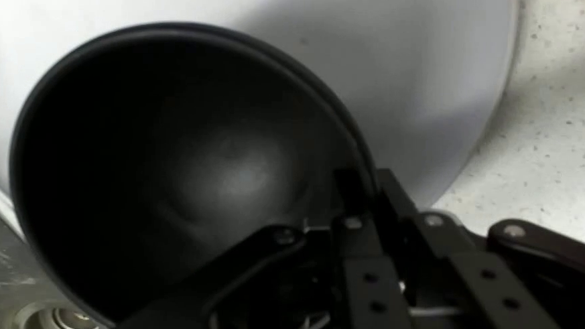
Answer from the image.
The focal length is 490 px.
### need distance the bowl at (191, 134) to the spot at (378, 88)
3.6 inches

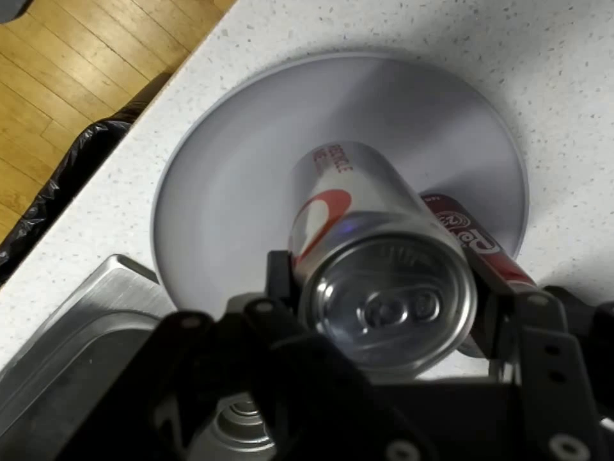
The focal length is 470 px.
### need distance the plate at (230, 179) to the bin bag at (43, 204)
19.8 inches

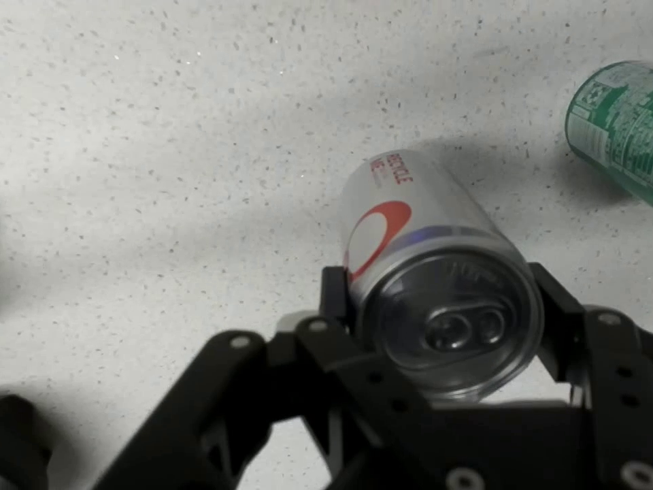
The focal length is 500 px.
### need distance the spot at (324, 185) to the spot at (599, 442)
8.9 inches

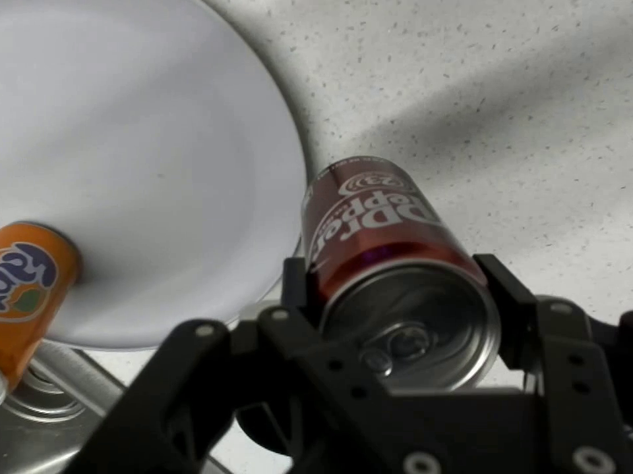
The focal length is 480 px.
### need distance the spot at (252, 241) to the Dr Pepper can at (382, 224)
7.2 inches

